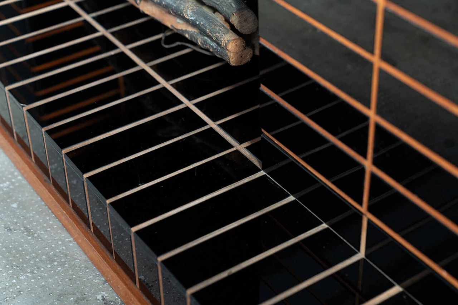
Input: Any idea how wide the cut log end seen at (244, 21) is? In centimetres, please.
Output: Around 4.7 centimetres.
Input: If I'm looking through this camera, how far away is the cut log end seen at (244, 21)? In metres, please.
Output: Around 1.719 metres.
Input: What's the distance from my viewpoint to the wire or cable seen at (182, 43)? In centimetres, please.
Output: Around 189.9 centimetres.
